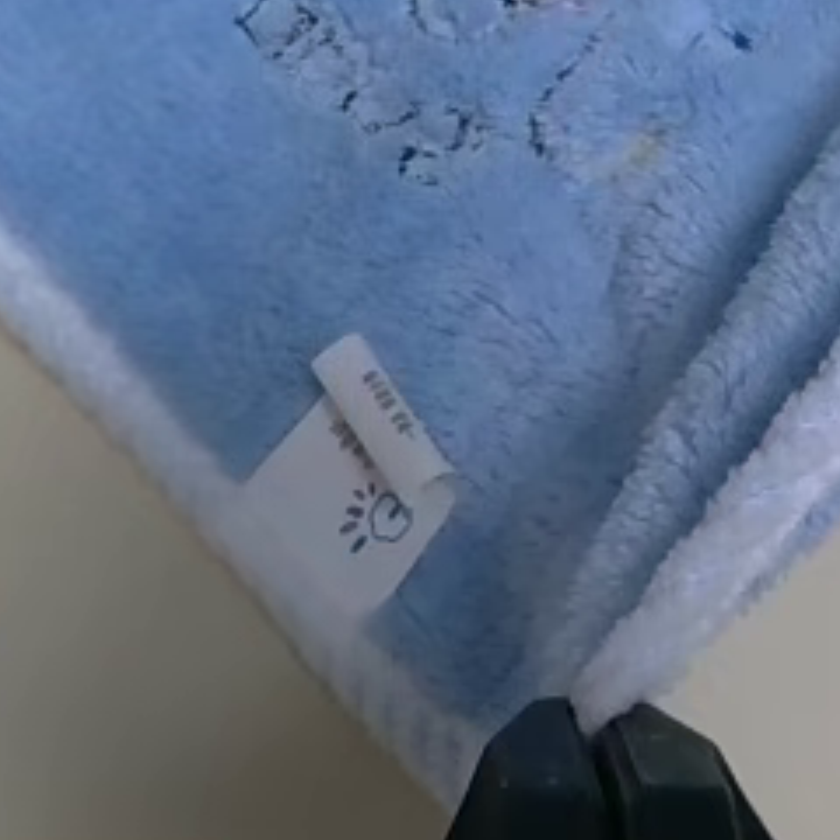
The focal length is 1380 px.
**Question:** Horizontally, relative to the towel @ [512, 162], is the printed white tag @ [327, 502] left or right in the picture?
**Answer:** Left

**Question:** Answer up or down. In the frame, which way is the towel @ [512, 162] from the printed white tag @ [327, 502]?
**Answer:** Up

**Question:** Is the printed white tag @ [327, 502] less than 40 millimetres wide from edge to edge? (yes/no)
**Answer:** Yes

